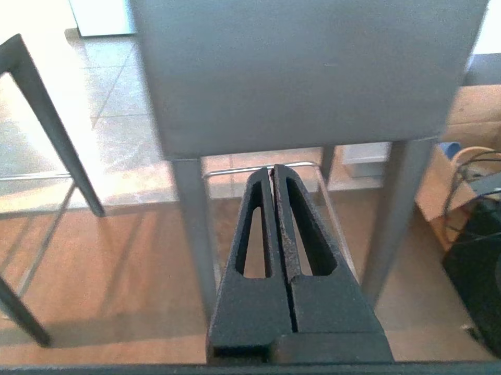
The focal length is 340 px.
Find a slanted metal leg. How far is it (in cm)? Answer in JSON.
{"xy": [411, 151], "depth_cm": 47.4}
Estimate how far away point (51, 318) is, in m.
0.846
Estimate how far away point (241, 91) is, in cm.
38.1
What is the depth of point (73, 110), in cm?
160.6
